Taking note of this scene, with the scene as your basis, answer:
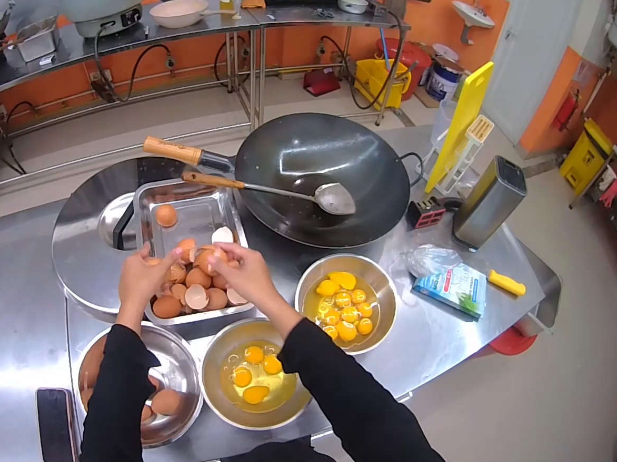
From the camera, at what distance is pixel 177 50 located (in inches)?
79.40

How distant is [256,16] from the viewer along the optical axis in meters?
1.452

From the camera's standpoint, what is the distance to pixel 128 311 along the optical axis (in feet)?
1.257

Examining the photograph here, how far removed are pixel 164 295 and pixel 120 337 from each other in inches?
6.97

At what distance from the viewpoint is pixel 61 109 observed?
1.890 m

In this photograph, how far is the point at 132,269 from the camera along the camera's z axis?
16.76 inches

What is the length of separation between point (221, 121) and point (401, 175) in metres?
1.608

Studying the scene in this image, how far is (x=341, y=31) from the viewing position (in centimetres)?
234.4

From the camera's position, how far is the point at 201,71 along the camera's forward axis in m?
2.201

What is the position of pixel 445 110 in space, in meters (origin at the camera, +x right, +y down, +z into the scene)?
(0.438, -0.353, 0.890)

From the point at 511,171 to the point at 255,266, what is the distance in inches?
24.64

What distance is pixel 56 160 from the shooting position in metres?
1.712

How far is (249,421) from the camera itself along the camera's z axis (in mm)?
475

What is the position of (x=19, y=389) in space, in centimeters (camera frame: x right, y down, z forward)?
(-55.7, 34.9, 40.4)

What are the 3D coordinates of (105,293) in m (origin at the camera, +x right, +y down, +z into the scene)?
(-0.400, 0.133, 0.554)

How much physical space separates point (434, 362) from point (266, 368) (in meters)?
0.356

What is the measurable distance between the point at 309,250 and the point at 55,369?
0.598 meters

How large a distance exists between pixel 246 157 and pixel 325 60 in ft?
7.321
